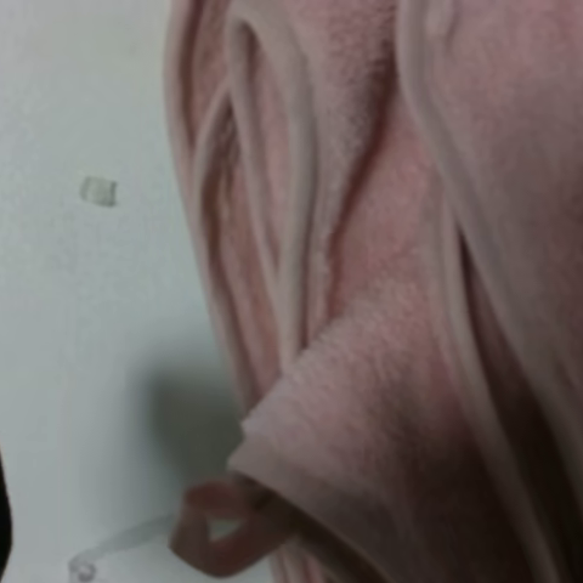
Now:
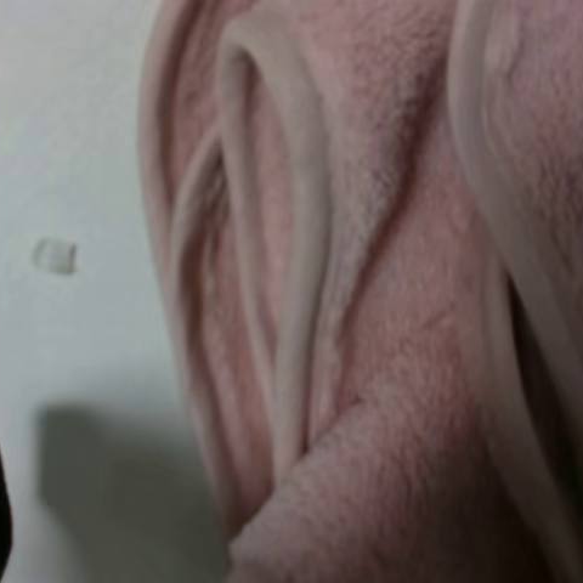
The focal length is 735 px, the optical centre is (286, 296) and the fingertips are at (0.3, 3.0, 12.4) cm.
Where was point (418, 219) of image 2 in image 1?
[390, 157]
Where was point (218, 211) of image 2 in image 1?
[230, 152]
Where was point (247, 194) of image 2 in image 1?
[253, 139]
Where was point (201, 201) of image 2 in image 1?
[216, 142]
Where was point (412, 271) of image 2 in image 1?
[387, 200]
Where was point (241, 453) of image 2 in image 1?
[255, 352]
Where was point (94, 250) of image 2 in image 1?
[131, 188]
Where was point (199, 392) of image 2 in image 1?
[220, 301]
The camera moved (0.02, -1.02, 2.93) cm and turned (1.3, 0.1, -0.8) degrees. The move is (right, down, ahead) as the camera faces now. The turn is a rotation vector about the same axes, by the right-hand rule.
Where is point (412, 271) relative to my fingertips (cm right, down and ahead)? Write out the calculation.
In image 1: (387, 200)
Lens distortion: small
Corrected for the turn = (387, 200) rotated by (-1.3, -0.1, 0.8) degrees = (387, 218)
Shift in y = 218 − 271 = -53 px
Pixels from centre = 218 − 296 = -78 px
Depth = (focal length × move down − pixels from centre × move ahead) / shift = (735 × (-1.02) − (-78) × 2.93) / (-53) = (-749.7 − (-228.54)) / (-53) = -521.16 / (-53) = 9.8 cm
Right of the camera = (x − centre x) × depth / focal length = (412 − 286) × 9.8 / 735 = 1.7 cm
Down from the camera = (y − centre y) × depth / focal length = (271 − 296) × 9.8 / 735 = -0.3 cm
From the fingertips = (right, down, depth) − fingertips = (1.7, -0.3, 9.8) − (0.3, 3.0, 12.4) = (1.4, -3.3, -2.6) cm
Between the fingers? no
